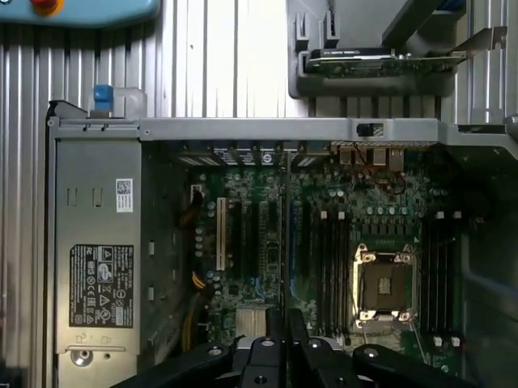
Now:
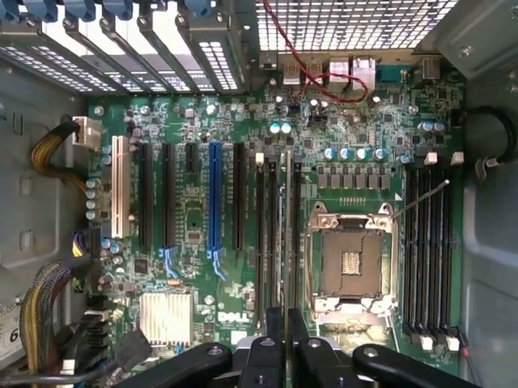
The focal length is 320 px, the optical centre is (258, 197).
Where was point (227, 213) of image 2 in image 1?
[296, 251]
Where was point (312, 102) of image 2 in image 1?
[359, 175]
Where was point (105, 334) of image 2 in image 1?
[208, 339]
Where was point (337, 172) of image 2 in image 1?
[375, 222]
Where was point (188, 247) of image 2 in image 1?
[268, 276]
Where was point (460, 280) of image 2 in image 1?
[459, 297]
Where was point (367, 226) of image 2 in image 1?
[395, 260]
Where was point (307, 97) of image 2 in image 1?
[354, 171]
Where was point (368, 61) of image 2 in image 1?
[399, 151]
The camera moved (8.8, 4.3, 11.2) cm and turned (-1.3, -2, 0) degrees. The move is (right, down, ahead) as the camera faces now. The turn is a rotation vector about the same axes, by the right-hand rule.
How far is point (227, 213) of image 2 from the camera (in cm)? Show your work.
In image 1: (296, 251)
Lens distortion: small
With the camera's turn undone = (296, 251) rotated by (1.3, 2, 0) degrees = (307, 244)
Shift in x = 307 - 227 = 80 px
Pixels from centre = 307 - 258 = 49 px
Depth = (focal length * move right - pixels from centre * move ahead) / shift = (320 * 8.8 - 49 * 11.2) / 80 = (2816 - 548.8) / 80 = 2267.2 / 80 = 28.3 cm
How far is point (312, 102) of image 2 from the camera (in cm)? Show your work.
In image 1: (359, 175)
Lens distortion: small
With the camera's turn undone = (359, 175) rotated by (1.3, 2, 0) degrees = (372, 167)
Shift in y = 167 - 102 = 65 px
Pixels from centre = 167 - 197 = -30 px
Depth = (focal length * move down - pixels from centre * move ahead) / shift = (320 * 4.3 - (-30) * 11.2) / 65 = (1376 - (-336)) / 65 = 1712 / 65 = 26.3 cm
